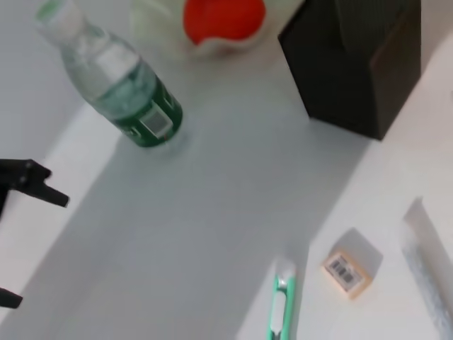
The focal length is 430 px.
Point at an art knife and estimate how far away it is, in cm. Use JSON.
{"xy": [279, 305], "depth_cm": 31.7}
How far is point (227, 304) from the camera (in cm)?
34.3
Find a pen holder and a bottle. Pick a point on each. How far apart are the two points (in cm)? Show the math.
Pen holder: pixel (361, 64), depth ≈ 28.0 cm
Bottle: pixel (121, 85), depth ≈ 35.0 cm
Difference across the image ≈ 17.4 cm
Depth difference = 35.0 − 28.0 = 7.0 cm
Total distance = √(difference across the image² + depth difference²) = √(17.4² + 7.0²) = 18.8 cm
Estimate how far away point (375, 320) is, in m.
0.300
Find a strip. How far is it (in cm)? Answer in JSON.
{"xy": [428, 248], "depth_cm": 30.9}
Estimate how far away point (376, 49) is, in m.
0.279
